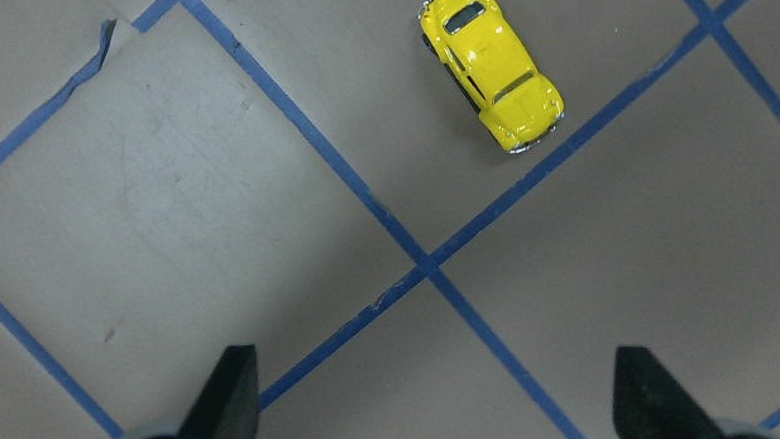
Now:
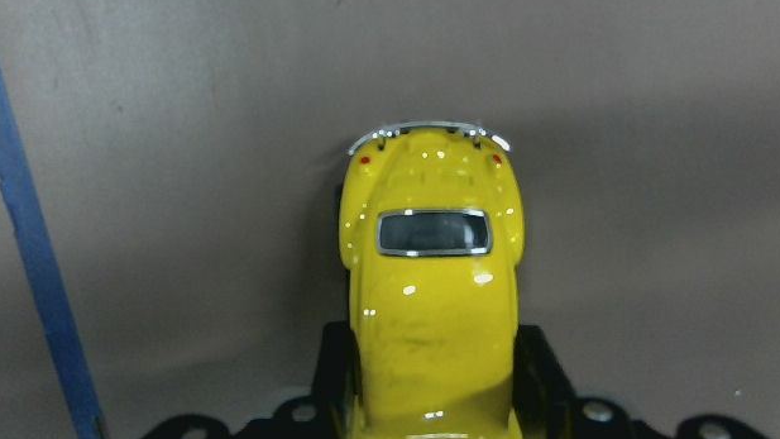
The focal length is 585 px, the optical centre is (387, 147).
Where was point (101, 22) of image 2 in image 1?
[288, 31]
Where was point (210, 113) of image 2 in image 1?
[349, 50]
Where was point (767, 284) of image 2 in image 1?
[618, 22]
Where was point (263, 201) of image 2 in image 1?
[386, 80]
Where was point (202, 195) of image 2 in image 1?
[359, 88]
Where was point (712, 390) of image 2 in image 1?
[617, 80]
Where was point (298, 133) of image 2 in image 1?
[390, 43]
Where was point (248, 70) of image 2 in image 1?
[358, 25]
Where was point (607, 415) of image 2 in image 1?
on the gripper
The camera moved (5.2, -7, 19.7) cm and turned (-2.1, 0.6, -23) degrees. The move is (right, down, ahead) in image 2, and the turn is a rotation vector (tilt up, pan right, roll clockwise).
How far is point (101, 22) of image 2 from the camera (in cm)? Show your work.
Match in image 1: (288, 31)
Lens distortion: small
Without the rotation = (288, 31) rotated by (2.1, -0.6, 23) degrees = (339, -22)
Parallax in x = 339 - 101 = 238 px
Pixels from centre = 339 - 387 = -48 px
Depth = (focal length * move right - pixels from centre * move ahead) / parallax = (585 * 5.2 - (-48) * 19.7) / 238 = (3042 - (-945.6)) / 238 = 3987.6 / 238 = 16.8 cm
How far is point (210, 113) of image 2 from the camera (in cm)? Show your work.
Match in image 1: (349, 50)
Lens distortion: small
Without the rotation = (349, 50) rotated by (2.1, -0.6, 23) degrees = (388, 20)
Parallax in x = 388 - 210 = 178 px
Pixels from centre = 388 - 387 = 1 px
Depth = (focal length * move right - pixels from centre * move ahead) / parallax = (585 * 5.2 - 1 * 19.7) / 178 = (3042 - 19.7) / 178 = 3022.3 / 178 = 17.0 cm
